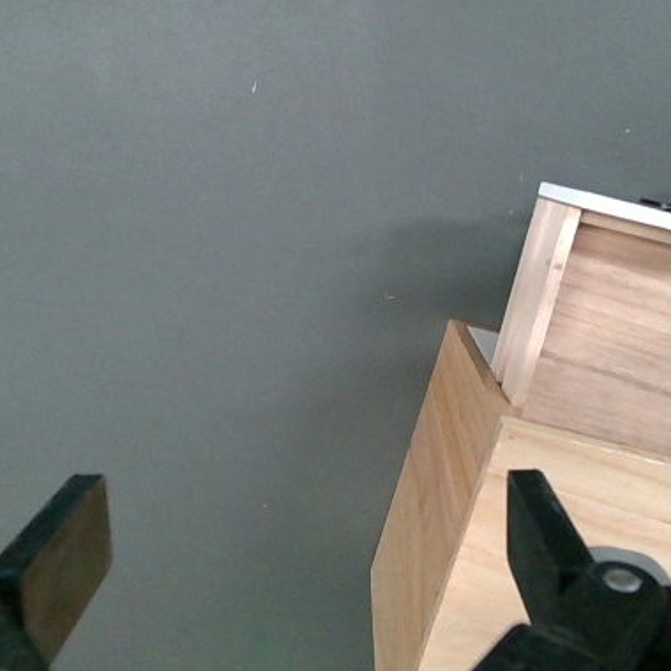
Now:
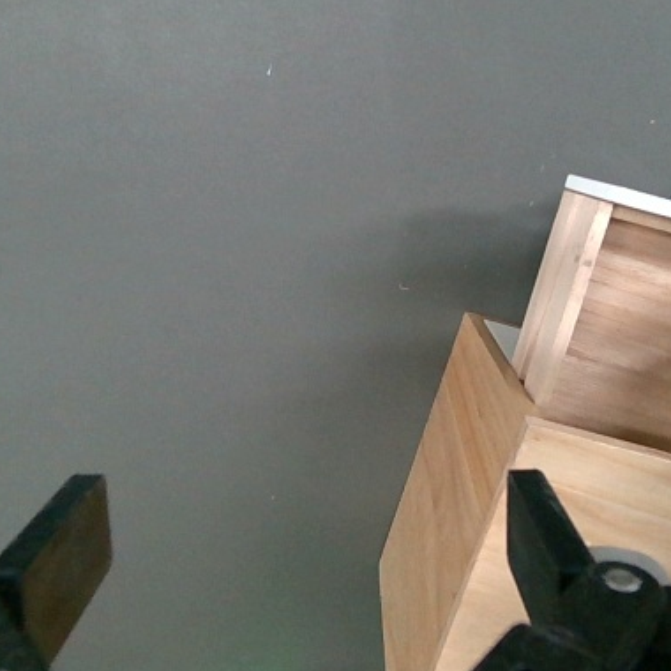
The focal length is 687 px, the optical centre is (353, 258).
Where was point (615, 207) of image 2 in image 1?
[583, 212]
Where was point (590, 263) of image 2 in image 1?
[560, 267]
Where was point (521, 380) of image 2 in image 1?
[499, 382]
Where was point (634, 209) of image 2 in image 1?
[602, 213]
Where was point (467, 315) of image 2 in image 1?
[450, 322]
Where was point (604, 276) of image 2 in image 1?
[578, 280]
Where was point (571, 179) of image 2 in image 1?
[543, 186]
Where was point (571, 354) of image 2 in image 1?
[546, 356]
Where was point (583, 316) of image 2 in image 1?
[558, 320]
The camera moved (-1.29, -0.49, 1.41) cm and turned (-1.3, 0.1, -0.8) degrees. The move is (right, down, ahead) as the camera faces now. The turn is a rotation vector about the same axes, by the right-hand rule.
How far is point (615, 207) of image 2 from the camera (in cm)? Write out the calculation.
In image 1: (583, 212)
Lens distortion: small
Corrected for the turn = (583, 212) rotated by (1.3, -0.1, 0.8) degrees = (583, 200)
Shift in x = 583 - 615 = -32 px
Pixels from centre = 583 - 353 = 230 px
Depth = (focal length * move right - pixels from centre * move ahead) / shift = (687 * (-1.29) - 230 * 1.41) / (-32) = (-886.23 - 324.3) / (-32) = -1210.53 / (-32) = 37.8 cm
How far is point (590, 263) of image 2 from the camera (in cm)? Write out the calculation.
In image 1: (560, 267)
Lens distortion: small
Corrected for the turn = (560, 267) rotated by (1.3, -0.1, 0.8) degrees = (559, 254)
Shift in x = 559 - 590 = -31 px
Pixels from centre = 559 - 353 = 206 px
Depth = (focal length * move right - pixels from centre * move ahead) / shift = (687 * (-1.29) - 206 * 1.41) / (-31) = (-886.23 - 290.46) / (-31) = -1176.69 / (-31) = 38.0 cm
